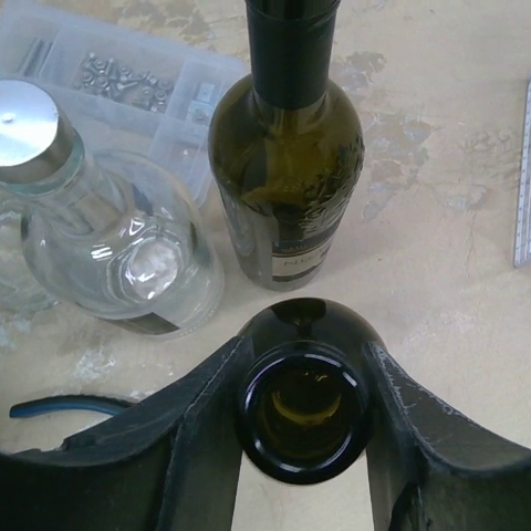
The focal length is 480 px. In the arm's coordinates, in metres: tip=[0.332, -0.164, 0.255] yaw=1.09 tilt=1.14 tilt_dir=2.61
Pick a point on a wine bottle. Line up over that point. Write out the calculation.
Wine bottle: at (287, 135)
Spot straight below the gripper: (306, 346)
Gap right in the picture: about -0.009 m
Gap up in the picture: about 0.087 m
Picture right, in the arm's axes = (cos(yaw), sin(yaw)) = (cos(1.09), sin(1.09)) = (0.462, 0.887)
Picture up, in the arm's axes = (-sin(yaw), cos(yaw)) = (-0.887, 0.462)
Move = gap right * picture right + gap up * picture up = -0.009 * (0.462, 0.887) + 0.087 * (-0.887, 0.462) = (-0.081, 0.032) m
New position = tip + move = (0.332, -0.164) + (-0.081, 0.032) = (0.251, -0.132) m
Distance to move = sqrt((-0.081)^2 + 0.032^2) = 0.087 m
Lined up to begin with (within 0.02 m)? 0.087 >= 0.02, so no
